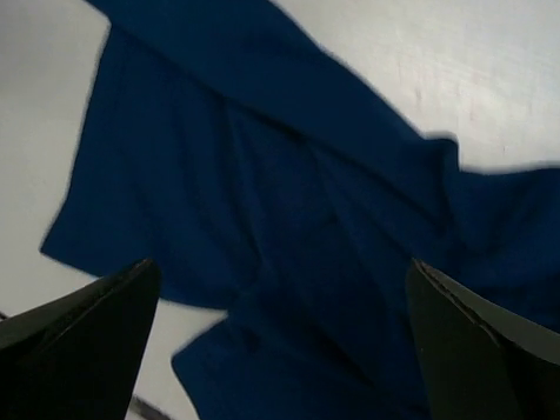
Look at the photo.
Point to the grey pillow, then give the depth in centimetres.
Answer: No grey pillow visible.
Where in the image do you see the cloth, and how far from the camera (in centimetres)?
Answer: column 301, row 224, 30.0 centimetres
